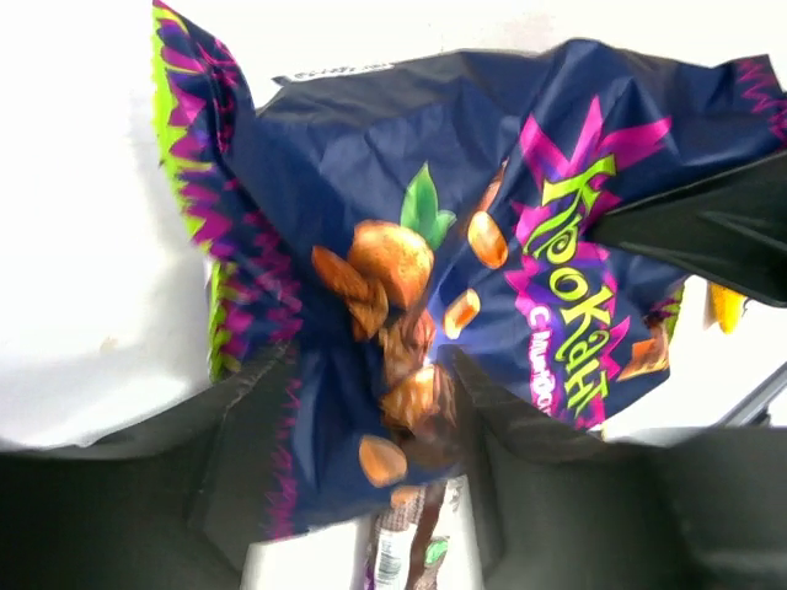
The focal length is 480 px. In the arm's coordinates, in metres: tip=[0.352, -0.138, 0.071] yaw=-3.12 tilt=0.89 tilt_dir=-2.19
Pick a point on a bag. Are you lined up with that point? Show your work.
Bag: pixel (397, 212)
Where the gripper would land if lowered vertically: (366, 353)
Error right in the image ~ 0.001 m
Error up in the image ~ 0.043 m
Image right, in the arm's axes = (cos(yaw), sin(yaw)) = (cos(-3.12), sin(-3.12)) = (-1.000, -0.022)
Image up, in the arm's axes = (-sin(yaw), cos(yaw)) = (0.022, -1.000)
Move = error right * image right + error up * image up = 0.001 * (-1.000, -0.022) + 0.043 * (0.022, -1.000) = (0.000, -0.043) m
Goal = tip + move = (0.352, -0.138) + (0.000, -0.043) = (0.352, -0.181) m
Distance to move = sqrt(0.000**2 + (-0.043)**2) = 0.043 m
Lined up (within 0.02 m)? 0.043 >= 0.02, so no
